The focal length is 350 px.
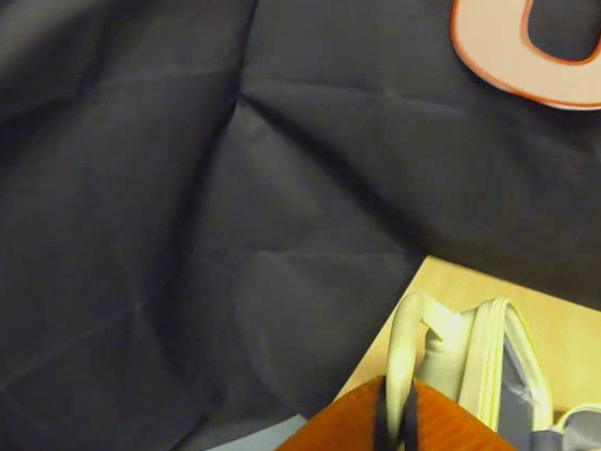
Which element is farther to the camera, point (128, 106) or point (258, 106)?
point (258, 106)

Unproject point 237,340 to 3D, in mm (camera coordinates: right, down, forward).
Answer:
(-177, 325, 833)

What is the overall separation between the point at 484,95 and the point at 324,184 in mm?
369

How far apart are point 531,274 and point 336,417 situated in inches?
22.81

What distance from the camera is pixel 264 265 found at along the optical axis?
0.779 meters

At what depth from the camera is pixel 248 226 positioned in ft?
2.419

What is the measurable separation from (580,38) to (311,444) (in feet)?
1.760

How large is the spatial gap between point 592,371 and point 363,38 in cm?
75.8

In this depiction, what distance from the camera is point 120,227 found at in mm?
526

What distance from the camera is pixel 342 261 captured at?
0.754 metres

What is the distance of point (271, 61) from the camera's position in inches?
21.56

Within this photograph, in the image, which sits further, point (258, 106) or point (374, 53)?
point (258, 106)

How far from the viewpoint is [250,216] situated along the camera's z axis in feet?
2.392

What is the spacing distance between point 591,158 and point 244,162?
2.026 ft

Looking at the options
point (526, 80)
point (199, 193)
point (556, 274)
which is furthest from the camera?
point (199, 193)

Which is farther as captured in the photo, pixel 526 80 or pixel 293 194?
pixel 293 194

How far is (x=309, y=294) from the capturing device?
789 mm

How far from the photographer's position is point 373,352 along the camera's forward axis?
450 millimetres

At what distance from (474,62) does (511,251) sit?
37.1cm

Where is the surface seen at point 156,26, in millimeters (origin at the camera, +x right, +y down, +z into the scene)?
(-258, -350, 425)

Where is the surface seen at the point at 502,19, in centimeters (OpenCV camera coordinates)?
(23.4, -31.7, 31.4)

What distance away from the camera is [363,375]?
412 mm

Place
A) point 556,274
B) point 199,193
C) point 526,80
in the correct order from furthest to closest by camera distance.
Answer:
1. point 199,193
2. point 556,274
3. point 526,80
